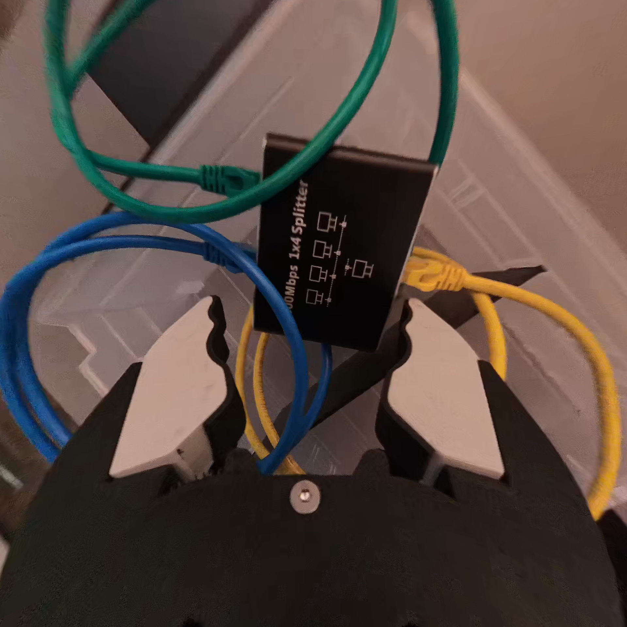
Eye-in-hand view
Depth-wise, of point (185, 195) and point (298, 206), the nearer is point (298, 206).
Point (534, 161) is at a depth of 8.9 cm.
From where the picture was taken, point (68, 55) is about 21.8 cm away.
